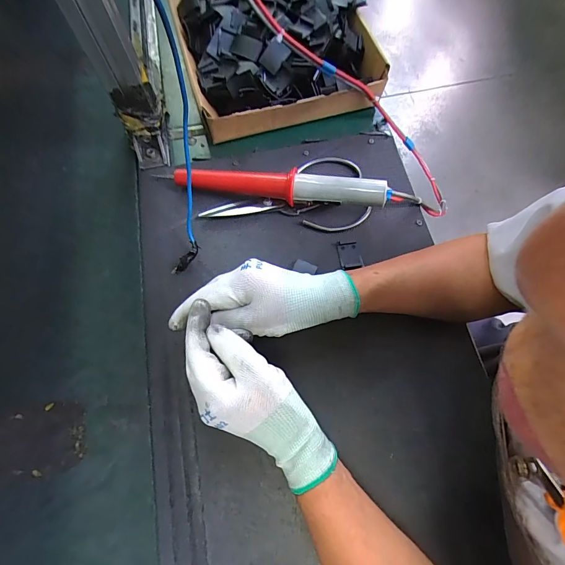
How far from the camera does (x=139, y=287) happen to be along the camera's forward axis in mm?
392

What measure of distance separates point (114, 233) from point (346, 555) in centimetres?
40.1

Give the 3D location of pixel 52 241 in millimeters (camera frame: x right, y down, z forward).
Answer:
(-285, -50, 427)

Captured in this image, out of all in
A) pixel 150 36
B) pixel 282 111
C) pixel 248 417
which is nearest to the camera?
pixel 248 417

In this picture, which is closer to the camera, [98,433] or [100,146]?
[98,433]

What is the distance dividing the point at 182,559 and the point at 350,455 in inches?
6.85

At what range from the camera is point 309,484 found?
275 mm

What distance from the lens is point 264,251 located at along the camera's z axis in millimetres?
405

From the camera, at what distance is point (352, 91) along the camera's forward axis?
432 millimetres

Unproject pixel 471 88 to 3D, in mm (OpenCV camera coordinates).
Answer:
(909, -933, 1655)

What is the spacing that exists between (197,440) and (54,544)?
151 mm

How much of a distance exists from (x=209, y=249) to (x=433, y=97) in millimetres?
1670

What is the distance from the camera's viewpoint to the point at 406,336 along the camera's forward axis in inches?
14.37

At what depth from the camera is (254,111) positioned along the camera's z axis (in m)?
0.419

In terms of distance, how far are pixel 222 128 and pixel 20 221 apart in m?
0.285

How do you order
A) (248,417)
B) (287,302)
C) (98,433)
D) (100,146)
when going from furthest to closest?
(100,146)
(98,433)
(287,302)
(248,417)

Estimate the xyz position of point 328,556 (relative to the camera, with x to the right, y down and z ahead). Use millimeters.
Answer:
(35, 213, 268)

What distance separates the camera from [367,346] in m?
0.363

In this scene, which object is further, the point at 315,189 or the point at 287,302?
the point at 315,189

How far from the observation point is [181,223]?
0.423m

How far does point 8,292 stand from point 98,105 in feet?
0.953

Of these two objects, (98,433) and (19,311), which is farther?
(19,311)

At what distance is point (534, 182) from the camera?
4.965ft
